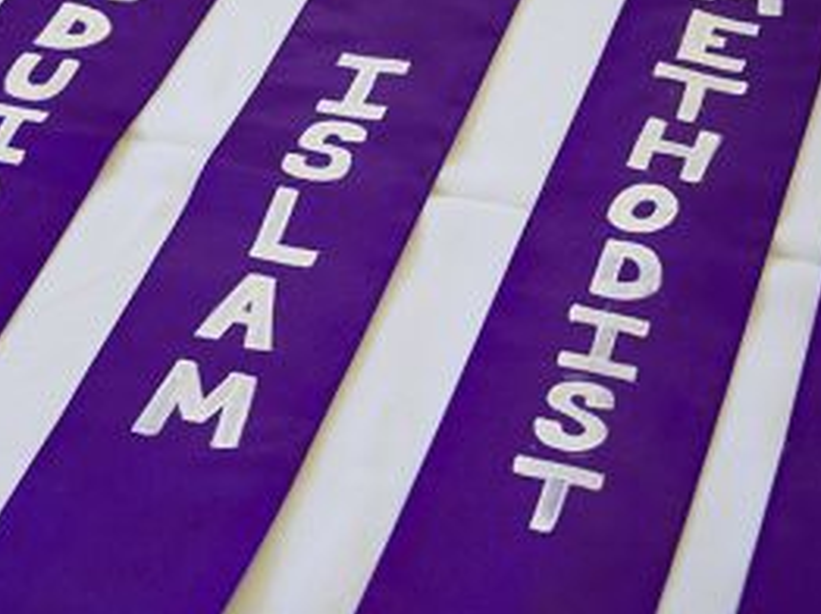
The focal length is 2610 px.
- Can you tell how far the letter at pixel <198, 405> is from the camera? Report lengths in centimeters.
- 103.5 cm
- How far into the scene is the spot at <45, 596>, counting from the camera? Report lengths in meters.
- 0.973 m
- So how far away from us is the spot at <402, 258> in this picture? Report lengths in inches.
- 42.8 in
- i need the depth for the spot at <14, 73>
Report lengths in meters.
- 1.182 m
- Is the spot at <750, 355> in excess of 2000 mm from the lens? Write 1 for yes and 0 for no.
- 0
